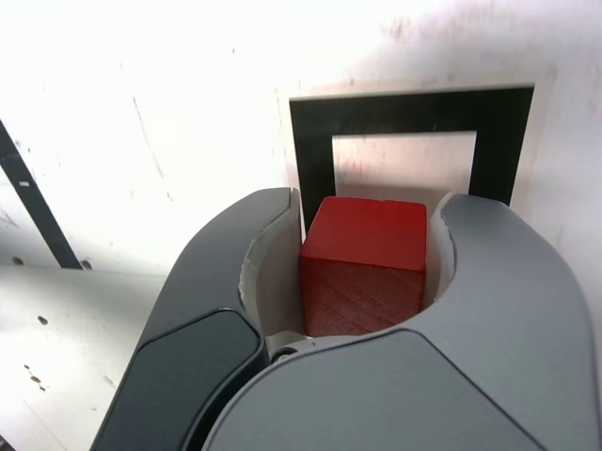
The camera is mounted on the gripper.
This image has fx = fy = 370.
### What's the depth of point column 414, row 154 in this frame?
164 mm.

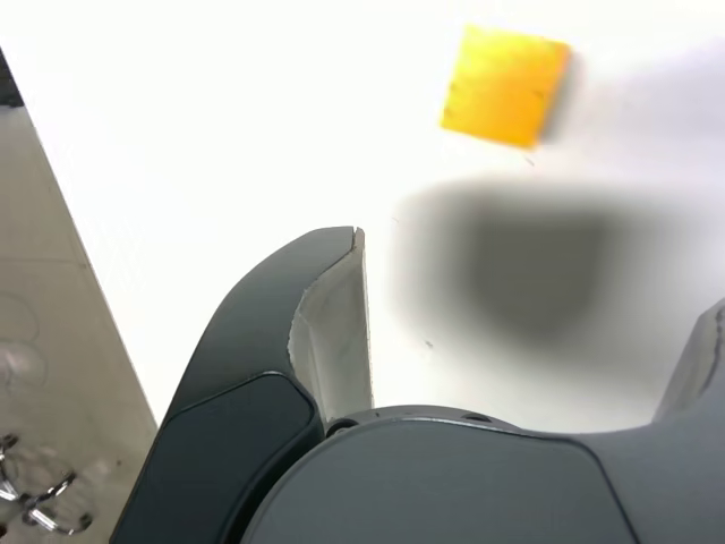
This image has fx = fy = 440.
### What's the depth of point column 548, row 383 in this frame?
270 mm.

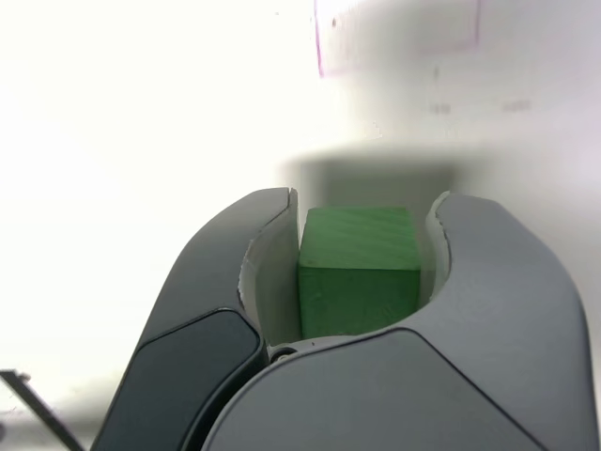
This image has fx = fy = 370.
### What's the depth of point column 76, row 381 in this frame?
299 mm.

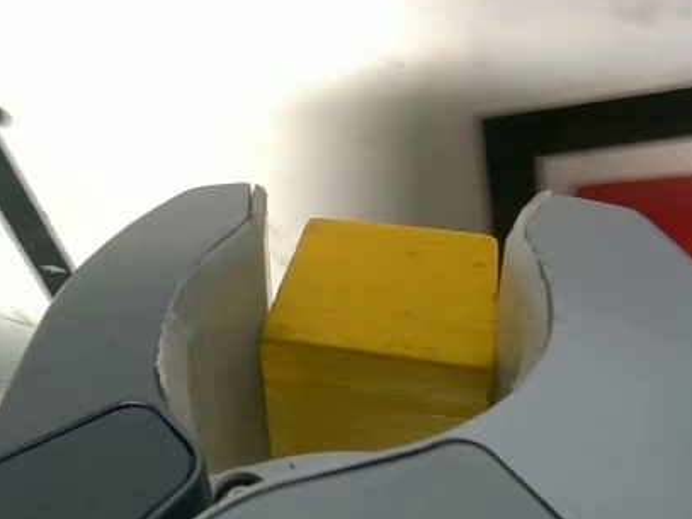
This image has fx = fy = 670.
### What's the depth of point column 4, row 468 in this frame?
65 mm.

